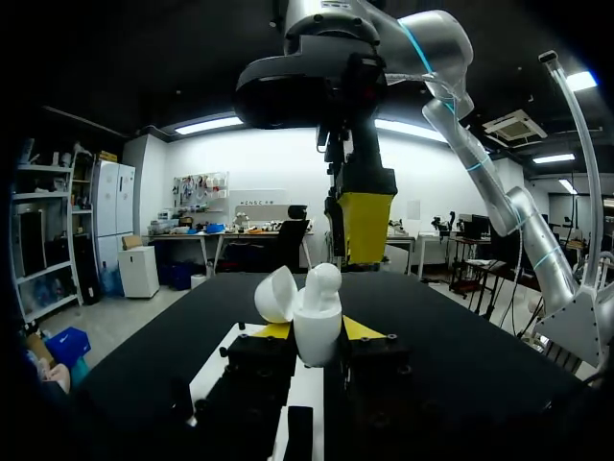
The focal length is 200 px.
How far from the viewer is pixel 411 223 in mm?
2624

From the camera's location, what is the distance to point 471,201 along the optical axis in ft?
10.647

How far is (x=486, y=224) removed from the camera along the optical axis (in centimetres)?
302.0

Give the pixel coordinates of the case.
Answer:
(317, 336)

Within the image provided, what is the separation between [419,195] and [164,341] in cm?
365.0

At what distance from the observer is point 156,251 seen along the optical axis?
2.300m

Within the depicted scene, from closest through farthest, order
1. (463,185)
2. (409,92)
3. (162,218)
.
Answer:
(409,92) < (162,218) < (463,185)

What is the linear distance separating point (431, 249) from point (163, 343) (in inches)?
150.18

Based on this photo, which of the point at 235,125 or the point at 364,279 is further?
the point at 235,125

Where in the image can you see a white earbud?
[324, 281]

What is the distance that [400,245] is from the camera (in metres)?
2.508

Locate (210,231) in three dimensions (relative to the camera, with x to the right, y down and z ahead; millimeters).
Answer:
(-1564, -141, 2567)

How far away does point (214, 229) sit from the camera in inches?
102.22

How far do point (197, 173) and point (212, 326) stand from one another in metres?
3.456

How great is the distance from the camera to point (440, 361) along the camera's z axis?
0.220m

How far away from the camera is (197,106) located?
2.264m

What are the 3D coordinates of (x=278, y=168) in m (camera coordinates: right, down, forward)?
(-0.662, -1.145, 2.976)

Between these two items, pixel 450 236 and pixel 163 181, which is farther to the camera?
pixel 163 181

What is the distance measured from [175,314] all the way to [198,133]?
3734 millimetres
